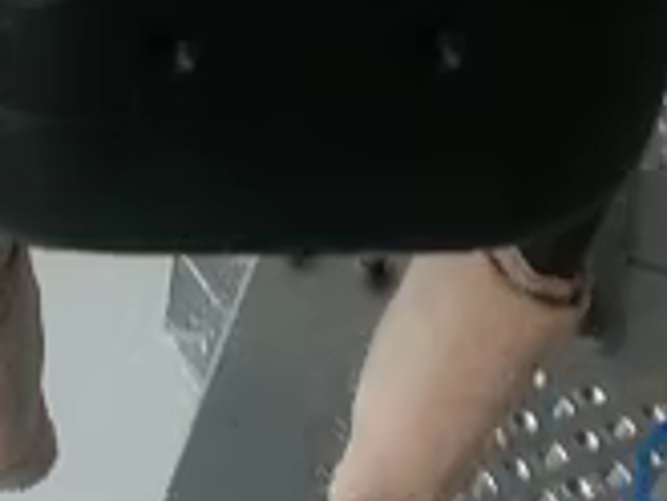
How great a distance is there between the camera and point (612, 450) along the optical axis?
1.369 ft

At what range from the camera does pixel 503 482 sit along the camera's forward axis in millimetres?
400

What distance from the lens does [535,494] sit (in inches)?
15.73

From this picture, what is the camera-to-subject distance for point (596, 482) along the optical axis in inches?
16.03

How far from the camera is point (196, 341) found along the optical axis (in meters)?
0.464

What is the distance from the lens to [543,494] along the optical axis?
40.0cm

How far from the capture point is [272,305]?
17.14 inches

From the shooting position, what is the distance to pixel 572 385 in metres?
0.434

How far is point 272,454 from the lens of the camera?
0.391m
